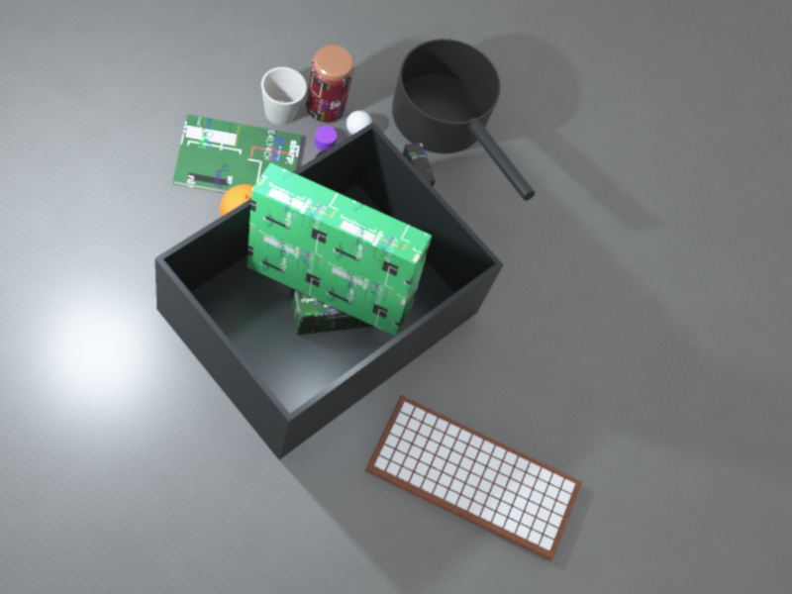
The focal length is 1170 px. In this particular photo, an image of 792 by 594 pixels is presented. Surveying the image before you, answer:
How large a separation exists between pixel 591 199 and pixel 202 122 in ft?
2.181

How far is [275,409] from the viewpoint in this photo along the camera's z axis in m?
1.575

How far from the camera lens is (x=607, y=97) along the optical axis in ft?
6.879

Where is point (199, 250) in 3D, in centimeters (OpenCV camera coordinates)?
(-28.4, -6.6, 169.4)

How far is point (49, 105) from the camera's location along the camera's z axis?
189.9cm

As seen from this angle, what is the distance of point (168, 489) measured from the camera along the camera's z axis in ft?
5.456

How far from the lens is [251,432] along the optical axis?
1720mm

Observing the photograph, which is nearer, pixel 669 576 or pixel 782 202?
pixel 669 576

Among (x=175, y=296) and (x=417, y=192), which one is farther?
(x=417, y=192)

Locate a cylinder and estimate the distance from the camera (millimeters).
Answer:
(325,138), 1929 millimeters

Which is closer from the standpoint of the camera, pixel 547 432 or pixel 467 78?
pixel 547 432

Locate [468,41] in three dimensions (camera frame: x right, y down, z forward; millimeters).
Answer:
(130, -458, 2099)

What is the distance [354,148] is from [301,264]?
22.2cm

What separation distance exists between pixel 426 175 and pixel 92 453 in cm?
66.4

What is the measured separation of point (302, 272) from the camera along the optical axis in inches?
67.17

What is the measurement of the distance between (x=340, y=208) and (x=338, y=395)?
261 mm

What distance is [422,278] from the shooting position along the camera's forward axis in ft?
6.146

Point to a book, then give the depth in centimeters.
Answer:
[231,153], 190.2 centimeters

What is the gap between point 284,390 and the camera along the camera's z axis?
1.753m
